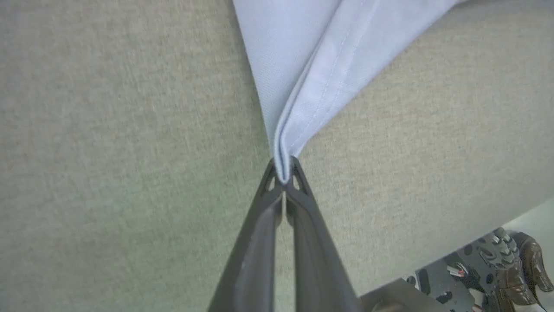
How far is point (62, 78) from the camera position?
0.104m

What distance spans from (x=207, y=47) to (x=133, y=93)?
0.152 feet

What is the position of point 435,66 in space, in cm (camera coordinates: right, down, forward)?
(11.5, -5.9, 14.8)

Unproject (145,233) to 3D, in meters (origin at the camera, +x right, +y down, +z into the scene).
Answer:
(-0.072, 0.048, 0.115)

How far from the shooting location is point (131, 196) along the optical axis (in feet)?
0.369

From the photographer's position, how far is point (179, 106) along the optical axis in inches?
4.52

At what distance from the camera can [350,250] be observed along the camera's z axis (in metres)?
0.146

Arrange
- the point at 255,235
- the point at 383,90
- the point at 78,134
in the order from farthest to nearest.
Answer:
the point at 383,90 > the point at 78,134 > the point at 255,235

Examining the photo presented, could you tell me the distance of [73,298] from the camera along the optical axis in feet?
0.358

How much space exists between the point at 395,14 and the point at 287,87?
0.091 metres

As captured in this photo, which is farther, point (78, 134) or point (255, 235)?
point (78, 134)

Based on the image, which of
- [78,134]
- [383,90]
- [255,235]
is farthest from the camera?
[383,90]

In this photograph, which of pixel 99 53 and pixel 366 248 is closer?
pixel 99 53

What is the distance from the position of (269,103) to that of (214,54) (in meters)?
0.041

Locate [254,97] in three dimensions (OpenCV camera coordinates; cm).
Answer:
(-1.2, -2.9, 12.2)

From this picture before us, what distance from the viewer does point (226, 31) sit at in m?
0.118

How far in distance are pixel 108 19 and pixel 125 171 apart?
81 mm

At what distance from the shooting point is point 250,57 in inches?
4.61

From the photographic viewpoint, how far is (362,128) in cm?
13.8

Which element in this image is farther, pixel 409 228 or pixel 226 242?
pixel 409 228

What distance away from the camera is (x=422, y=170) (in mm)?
153

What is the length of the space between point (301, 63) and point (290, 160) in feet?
0.198

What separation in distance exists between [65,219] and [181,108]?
8.4 centimetres
